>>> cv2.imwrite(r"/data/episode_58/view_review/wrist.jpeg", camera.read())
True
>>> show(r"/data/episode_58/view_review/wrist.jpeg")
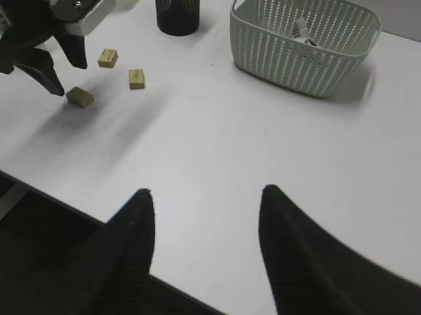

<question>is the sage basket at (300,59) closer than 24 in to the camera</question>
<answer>Yep.</answer>
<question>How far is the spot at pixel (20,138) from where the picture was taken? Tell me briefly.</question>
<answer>16.3 in.</answer>
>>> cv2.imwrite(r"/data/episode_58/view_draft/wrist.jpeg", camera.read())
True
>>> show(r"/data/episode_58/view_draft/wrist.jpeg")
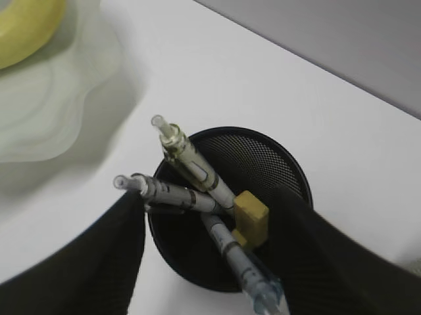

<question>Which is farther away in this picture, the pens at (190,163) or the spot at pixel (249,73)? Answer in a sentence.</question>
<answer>That's the spot at pixel (249,73).</answer>
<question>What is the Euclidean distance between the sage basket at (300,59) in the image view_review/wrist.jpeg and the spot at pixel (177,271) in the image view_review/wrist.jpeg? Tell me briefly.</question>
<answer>approx 12.3 in</answer>
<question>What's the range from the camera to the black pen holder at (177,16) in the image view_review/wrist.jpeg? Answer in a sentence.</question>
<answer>It's 21.6 in away.</answer>
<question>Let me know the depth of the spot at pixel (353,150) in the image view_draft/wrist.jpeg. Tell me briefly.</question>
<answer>11.0 in, roughly.</answer>
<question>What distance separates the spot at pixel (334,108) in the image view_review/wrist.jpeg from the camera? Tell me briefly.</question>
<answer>Looks like 18.8 in.</answer>
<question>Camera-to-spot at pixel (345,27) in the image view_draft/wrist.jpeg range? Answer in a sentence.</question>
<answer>It's roughly 10.2 in from the lens.</answer>
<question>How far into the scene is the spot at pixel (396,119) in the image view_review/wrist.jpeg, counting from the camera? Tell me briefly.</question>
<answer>Close to 18.5 in.</answer>
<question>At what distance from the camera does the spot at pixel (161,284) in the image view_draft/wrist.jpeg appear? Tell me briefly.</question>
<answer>Roughly 9.2 in from the viewpoint.</answer>
